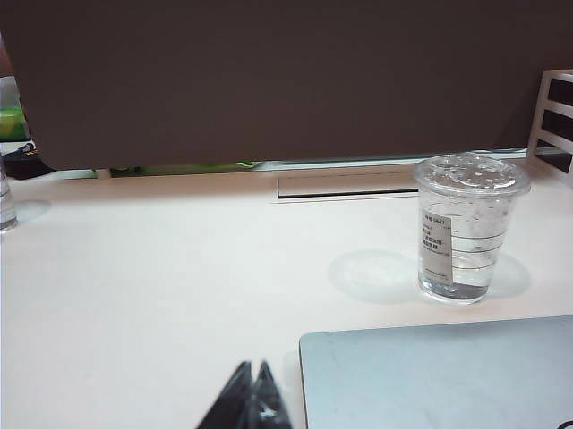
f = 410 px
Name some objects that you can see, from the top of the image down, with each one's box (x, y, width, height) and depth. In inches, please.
dark brown panel: [0, 0, 573, 168]; 25.7 in
clear plastic cup: [414, 154, 116, 150]; 12.8 in
clear plastic cup: [0, 156, 17, 77]; 22.0 in

